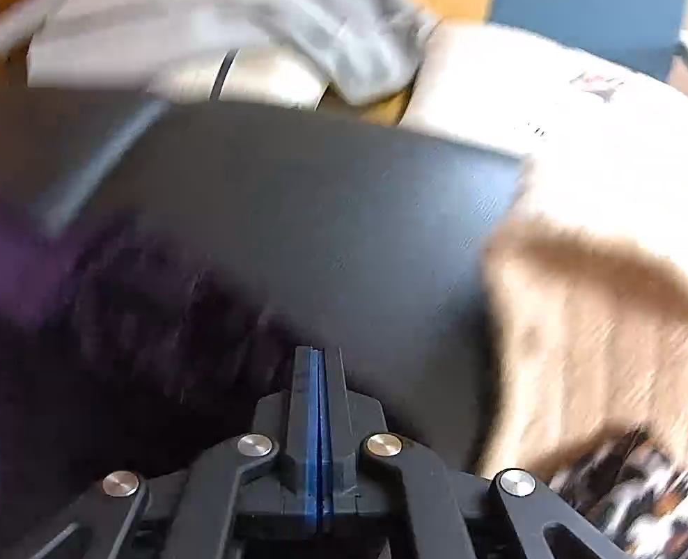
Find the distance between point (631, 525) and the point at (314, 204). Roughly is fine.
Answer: 22 cm.
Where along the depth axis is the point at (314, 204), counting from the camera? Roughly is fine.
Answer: 24 cm.
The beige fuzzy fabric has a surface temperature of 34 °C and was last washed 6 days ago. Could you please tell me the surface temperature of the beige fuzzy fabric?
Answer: The surface temperature of the beige fuzzy fabric is 34 °C.
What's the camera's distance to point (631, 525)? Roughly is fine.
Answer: 10 cm.
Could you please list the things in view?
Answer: Gripper, black surface, purple fabric, beige fabric, grey fabric, whitish fabric, patterned material.
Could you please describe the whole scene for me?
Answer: A dark gripper with closed jaws points toward a smooth black surface, with dark purple fabric lying on the left and fuzzy beige fabric on the right. Grey and whitish fabrics are gathered along the far side, and a piece of black, brown and white patterned material shows in the lower right corner. The picture is somewhat blurred, as if the camera were moving.
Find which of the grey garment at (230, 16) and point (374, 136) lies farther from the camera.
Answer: The grey garment at (230, 16).
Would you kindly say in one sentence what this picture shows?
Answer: It shows a closed gripper over a black surface surrounded by various pieces of soft fabric.
